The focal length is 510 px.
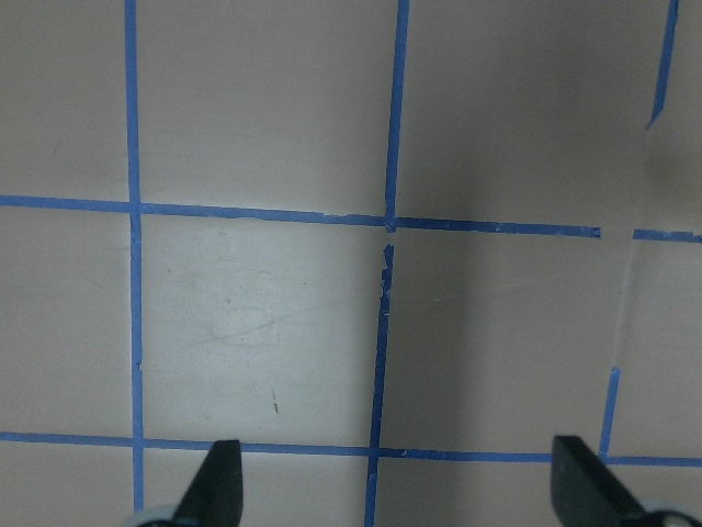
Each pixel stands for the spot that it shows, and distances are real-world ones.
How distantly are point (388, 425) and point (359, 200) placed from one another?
0.232m

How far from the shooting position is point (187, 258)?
1.598 ft

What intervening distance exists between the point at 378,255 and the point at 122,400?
0.296 m

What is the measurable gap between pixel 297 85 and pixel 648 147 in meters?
0.333

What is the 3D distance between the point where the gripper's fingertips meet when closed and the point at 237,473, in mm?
49

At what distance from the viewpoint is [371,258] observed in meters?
0.491

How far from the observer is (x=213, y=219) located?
48.1cm

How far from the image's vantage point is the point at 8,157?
1.530ft

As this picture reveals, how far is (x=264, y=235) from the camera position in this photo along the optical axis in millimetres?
485

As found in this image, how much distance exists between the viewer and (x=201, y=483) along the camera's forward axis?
0.120 m

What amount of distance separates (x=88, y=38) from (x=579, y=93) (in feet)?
1.463

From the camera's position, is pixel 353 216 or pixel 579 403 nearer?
pixel 353 216

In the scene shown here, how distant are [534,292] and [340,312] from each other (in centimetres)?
19.2

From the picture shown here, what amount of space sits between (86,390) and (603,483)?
20.24 inches

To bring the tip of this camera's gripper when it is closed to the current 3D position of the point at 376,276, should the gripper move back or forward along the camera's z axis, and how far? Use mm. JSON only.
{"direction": "forward", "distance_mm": 334}

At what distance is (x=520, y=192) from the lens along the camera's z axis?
483 millimetres

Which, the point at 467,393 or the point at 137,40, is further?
the point at 467,393

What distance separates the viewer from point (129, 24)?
448mm

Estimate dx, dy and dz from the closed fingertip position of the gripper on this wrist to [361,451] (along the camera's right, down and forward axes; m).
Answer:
(-0.005, 0.135, 0.366)

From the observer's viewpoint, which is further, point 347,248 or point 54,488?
point 54,488

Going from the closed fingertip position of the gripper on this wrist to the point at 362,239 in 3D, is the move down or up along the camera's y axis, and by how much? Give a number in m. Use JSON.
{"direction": "up", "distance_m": 0.082}

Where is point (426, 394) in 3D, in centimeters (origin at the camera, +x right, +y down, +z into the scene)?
(7.3, 13.1, 51.8)

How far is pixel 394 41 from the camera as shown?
1.497 feet

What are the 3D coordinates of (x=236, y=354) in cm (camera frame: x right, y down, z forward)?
(-11.7, 8.8, 50.5)

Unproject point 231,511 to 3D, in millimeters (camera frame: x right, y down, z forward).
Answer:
(-32, 65, 135)
